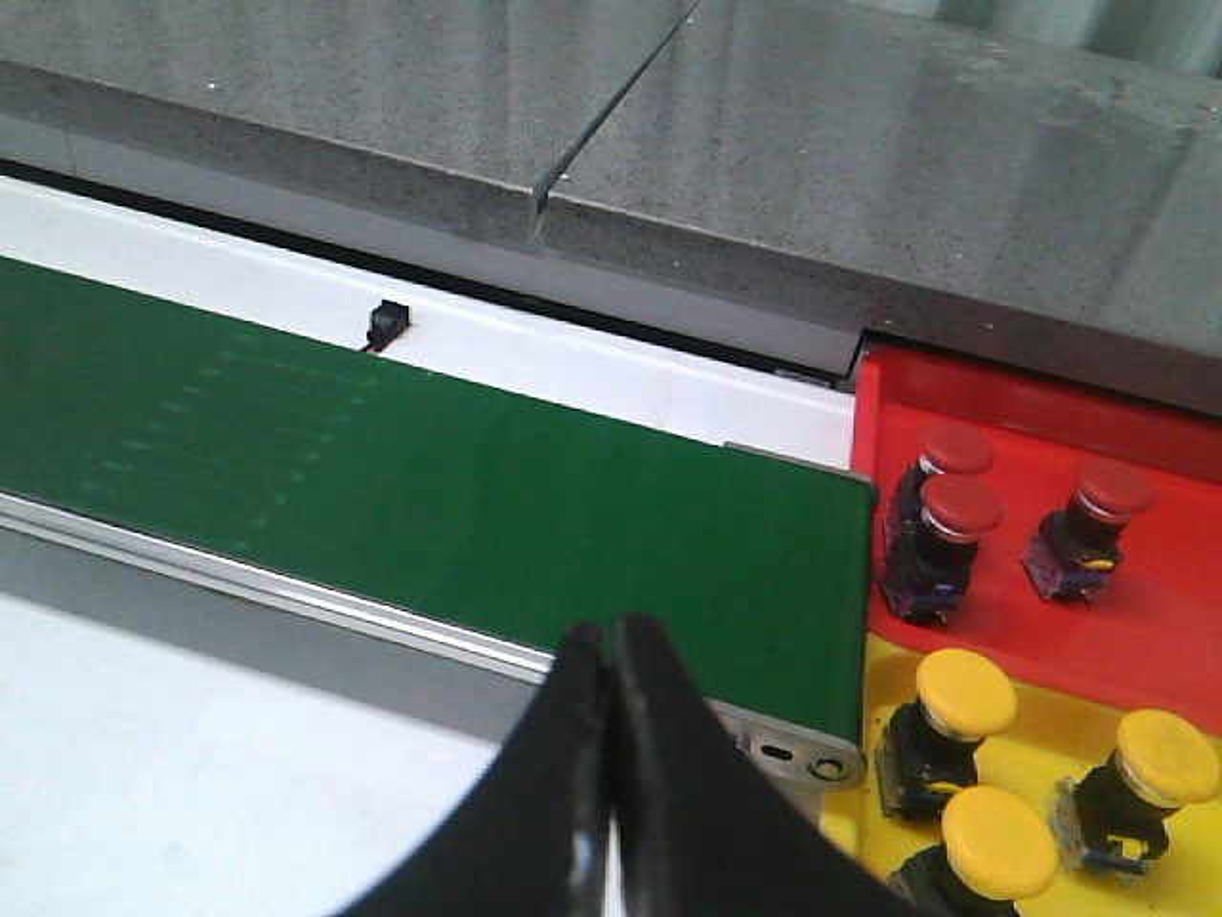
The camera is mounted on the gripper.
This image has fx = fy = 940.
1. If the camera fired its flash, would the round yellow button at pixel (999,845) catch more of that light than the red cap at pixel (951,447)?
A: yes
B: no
A
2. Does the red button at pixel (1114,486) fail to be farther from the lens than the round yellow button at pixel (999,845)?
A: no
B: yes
A
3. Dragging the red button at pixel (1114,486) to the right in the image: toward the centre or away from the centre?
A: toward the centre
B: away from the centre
B
